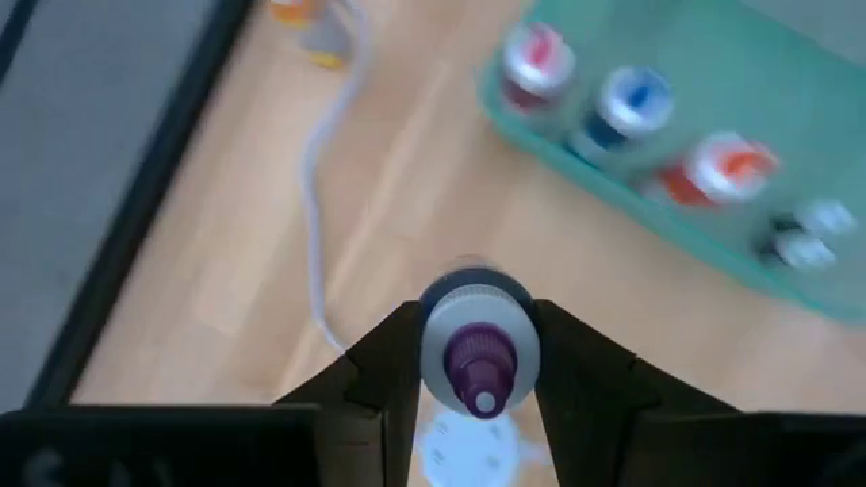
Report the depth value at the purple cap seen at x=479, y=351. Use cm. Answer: 8.5 cm
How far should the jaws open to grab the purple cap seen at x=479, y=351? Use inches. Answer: 0.5 in
